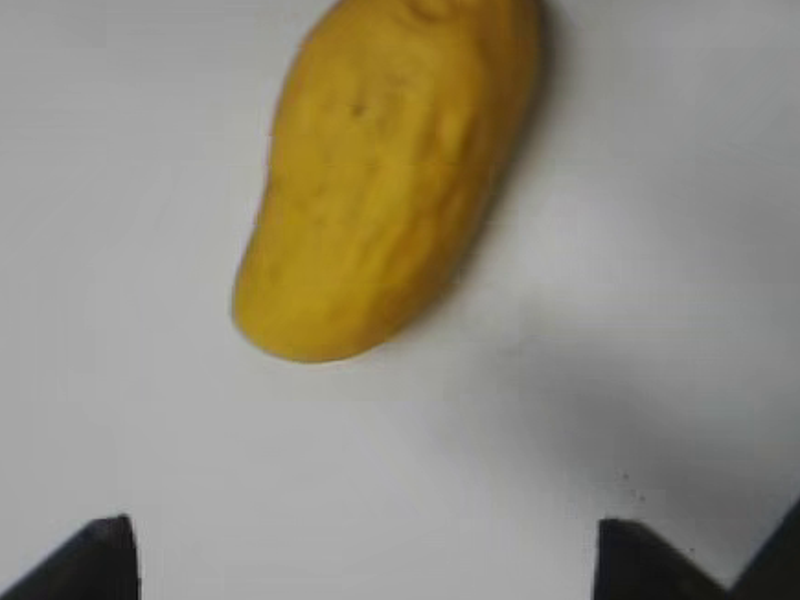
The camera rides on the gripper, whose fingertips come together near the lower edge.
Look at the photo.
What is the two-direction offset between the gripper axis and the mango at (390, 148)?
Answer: Right: 0.4in, up: 1.4in.
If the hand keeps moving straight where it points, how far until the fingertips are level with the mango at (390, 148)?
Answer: About 5.3in.
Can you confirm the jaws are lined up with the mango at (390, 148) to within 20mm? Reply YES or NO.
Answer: NO.
